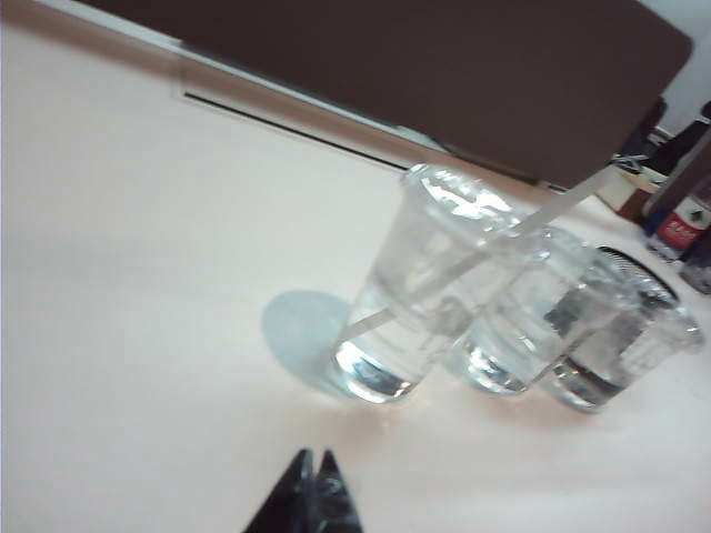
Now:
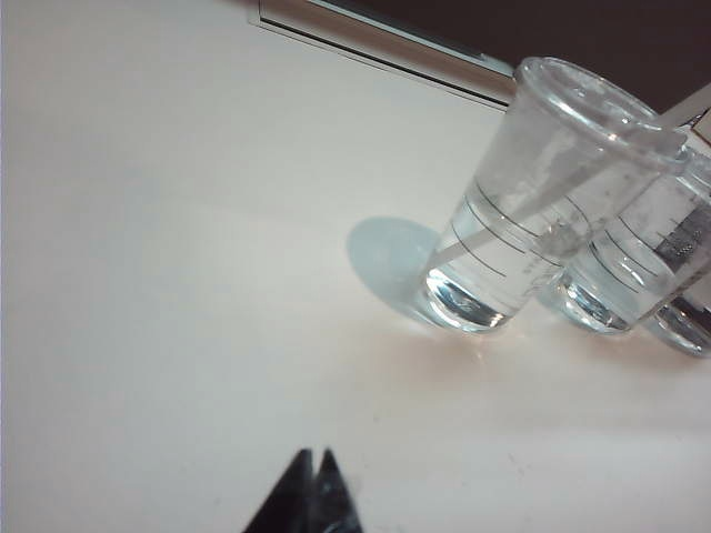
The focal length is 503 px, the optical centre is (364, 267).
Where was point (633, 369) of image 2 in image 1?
[527, 427]
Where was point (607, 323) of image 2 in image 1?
[504, 385]
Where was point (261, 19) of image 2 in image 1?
[185, 93]
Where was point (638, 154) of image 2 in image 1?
[500, 257]
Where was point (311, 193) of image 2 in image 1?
[230, 272]
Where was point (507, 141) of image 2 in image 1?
[398, 237]
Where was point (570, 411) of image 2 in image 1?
[467, 473]
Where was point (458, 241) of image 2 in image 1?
[363, 319]
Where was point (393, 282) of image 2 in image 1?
[306, 357]
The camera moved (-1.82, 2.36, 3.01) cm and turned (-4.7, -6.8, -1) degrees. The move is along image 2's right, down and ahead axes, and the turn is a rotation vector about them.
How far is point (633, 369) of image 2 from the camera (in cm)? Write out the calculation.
In image 1: (527, 427)
Lens distortion: small
Without the rotation = (527, 427) rotated by (4.7, 6.8, 1) degrees = (589, 392)
Disparity in x = 589 - 633 = -44 px
Pixels from centre = 589 - 364 = 225 px
Depth = (focal length * move right - pixels from centre * move ahead) / disparity = (503 * (-1.82) - 225 * 3.01) / (-44) = (-915.46 - 677.25) / (-44) = -1592.71 / (-44) = 36.2 cm
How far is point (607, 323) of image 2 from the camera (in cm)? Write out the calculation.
In image 1: (504, 385)
Lens distortion: small
Without the rotation = (504, 385) rotated by (4.7, 6.8, 1) degrees = (566, 349)
Disparity in x = 566 - 607 = -41 px
Pixels from centre = 566 - 364 = 202 px
Depth = (focal length * move right - pixels from centre * move ahead) / disparity = (503 * (-1.82) - 202 * 3.01) / (-41) = (-915.46 - 608.02) / (-41) = -1523.48 / (-41) = 37.2 cm
